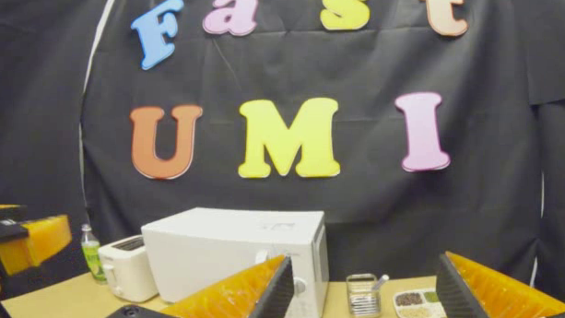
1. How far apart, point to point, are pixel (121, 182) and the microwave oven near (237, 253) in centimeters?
74.3
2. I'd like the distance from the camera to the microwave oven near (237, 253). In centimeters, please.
57.7
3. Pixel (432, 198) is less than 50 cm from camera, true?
No
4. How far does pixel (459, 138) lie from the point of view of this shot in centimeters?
85.3
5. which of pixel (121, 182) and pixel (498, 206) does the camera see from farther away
pixel (121, 182)
